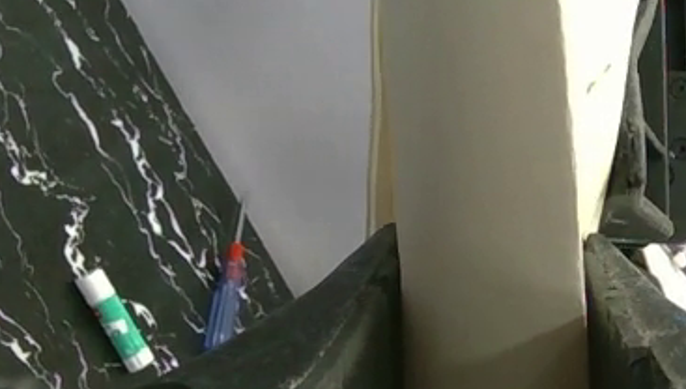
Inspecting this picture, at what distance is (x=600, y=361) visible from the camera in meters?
0.104

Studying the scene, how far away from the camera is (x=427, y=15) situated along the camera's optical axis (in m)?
0.107

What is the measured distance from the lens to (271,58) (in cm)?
86.5

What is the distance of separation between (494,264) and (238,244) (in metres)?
0.736

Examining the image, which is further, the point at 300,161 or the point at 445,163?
the point at 300,161

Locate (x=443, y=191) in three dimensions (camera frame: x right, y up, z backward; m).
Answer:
(0.014, 0.000, -0.111)

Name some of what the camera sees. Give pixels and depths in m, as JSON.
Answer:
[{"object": "sheet", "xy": [475, 58], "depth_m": 0.106}]

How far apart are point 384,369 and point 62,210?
0.588 meters

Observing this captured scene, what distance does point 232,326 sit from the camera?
776 millimetres

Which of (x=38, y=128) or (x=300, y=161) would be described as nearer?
(x=38, y=128)

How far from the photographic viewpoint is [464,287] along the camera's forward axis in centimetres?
11.4

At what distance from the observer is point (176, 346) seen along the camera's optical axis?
721 mm

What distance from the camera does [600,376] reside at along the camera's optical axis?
0.343 ft

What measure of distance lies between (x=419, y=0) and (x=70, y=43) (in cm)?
69.1

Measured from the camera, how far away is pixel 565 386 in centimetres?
11.4

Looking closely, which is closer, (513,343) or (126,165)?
(513,343)

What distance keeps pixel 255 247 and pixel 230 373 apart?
80.6 cm

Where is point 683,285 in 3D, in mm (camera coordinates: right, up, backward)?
(180, -49, -409)
